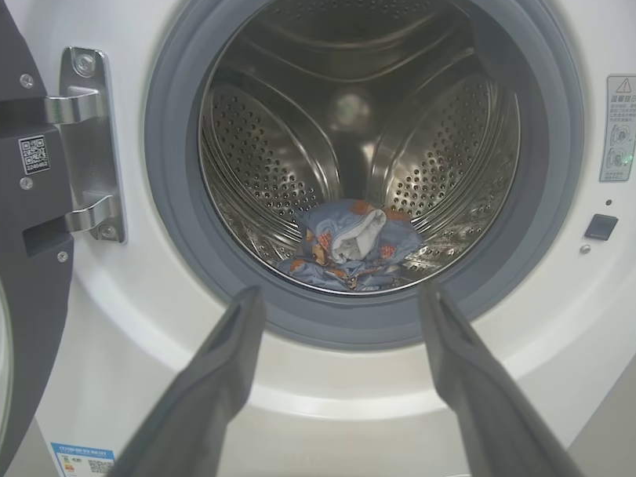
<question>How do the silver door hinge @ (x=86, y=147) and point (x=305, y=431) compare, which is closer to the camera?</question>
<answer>The silver door hinge @ (x=86, y=147).</answer>
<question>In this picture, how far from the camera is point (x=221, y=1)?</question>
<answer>The depth is 0.234 meters.</answer>
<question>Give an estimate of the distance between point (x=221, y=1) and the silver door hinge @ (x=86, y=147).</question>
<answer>Looks like 0.132 meters.</answer>
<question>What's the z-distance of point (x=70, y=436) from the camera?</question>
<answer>0.428 meters.</answer>
